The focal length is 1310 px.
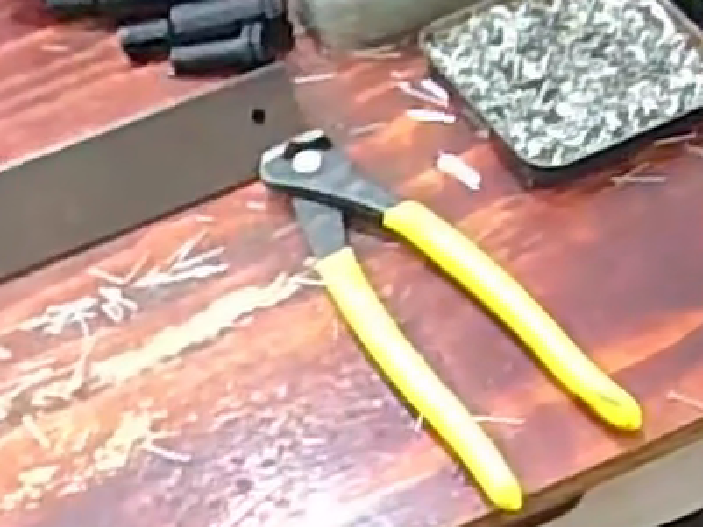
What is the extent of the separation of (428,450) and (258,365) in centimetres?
6.7

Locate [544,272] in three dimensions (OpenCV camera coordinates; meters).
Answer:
(0.066, 0.003, 0.449)

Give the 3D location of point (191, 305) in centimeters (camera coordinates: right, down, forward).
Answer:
(-5.4, 1.4, 45.8)

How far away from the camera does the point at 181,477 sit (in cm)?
41.7

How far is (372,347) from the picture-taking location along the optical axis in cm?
43.0

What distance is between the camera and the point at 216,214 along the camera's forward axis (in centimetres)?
48.4

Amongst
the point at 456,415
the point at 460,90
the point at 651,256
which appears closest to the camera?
the point at 456,415

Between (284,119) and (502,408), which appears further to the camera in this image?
(284,119)

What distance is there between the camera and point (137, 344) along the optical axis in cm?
45.0

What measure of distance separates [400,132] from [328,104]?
0.03 m

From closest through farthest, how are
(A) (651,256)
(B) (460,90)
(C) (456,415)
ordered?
1. (C) (456,415)
2. (A) (651,256)
3. (B) (460,90)

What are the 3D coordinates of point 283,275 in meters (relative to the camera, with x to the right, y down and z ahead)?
(-0.023, 0.004, 0.462)

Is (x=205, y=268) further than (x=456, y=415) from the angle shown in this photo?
Yes

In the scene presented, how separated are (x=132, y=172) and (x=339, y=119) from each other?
0.08m

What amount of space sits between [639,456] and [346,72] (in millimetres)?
205

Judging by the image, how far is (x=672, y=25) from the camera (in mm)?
512

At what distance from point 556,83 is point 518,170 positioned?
4.4cm

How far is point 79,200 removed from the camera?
481 mm

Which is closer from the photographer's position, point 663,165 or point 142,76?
point 663,165

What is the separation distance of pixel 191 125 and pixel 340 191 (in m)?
0.06

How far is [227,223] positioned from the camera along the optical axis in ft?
1.57

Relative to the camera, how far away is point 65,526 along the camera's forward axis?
40.9 cm

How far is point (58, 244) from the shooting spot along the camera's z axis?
0.48 metres
